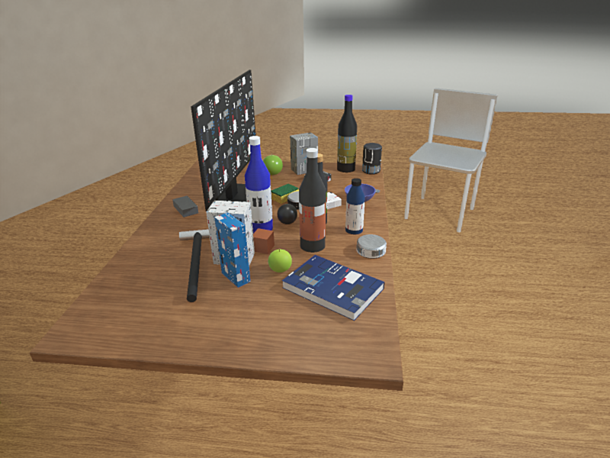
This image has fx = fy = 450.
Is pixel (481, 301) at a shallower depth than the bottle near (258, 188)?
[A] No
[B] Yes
[A] No
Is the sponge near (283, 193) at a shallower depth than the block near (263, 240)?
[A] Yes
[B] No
[B] No
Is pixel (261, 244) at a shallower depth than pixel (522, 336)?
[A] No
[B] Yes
[B] Yes
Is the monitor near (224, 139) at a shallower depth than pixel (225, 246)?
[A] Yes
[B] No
[B] No
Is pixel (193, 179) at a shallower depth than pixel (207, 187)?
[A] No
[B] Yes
[A] No
